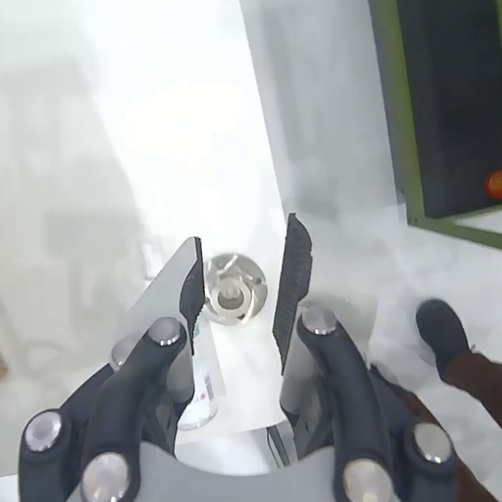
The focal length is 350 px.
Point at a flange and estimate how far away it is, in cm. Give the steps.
Position in the image: (233, 291)
Edges: (236, 253), (236, 324)
Size in the image = 324 - 253 = 71 px
Real size ≈ 5.4 cm
Depth = focal length · real size / size in the image = 350 · 5.4 / 71 = 26.6 cm
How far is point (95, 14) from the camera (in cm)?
22.9
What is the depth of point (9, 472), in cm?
29.7
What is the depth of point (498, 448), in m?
1.009
